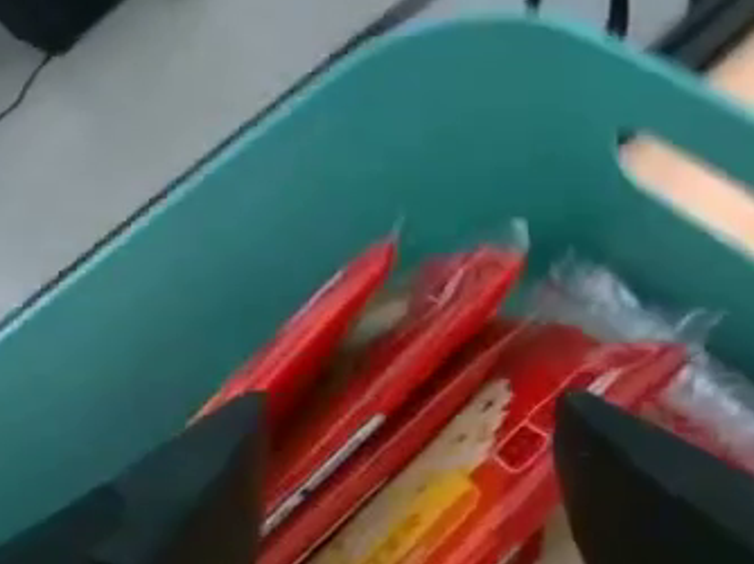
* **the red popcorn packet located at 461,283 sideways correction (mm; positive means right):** 18
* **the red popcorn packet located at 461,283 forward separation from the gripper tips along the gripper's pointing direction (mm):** 88
